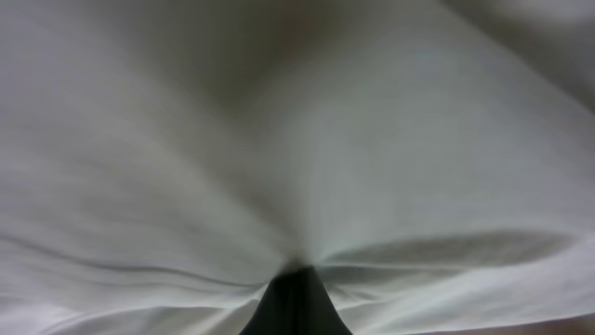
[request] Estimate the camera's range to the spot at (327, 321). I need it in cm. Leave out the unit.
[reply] 5.9
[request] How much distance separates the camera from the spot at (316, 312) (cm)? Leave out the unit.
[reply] 6.2
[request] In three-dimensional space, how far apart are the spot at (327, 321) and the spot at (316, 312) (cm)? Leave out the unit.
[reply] 0.4
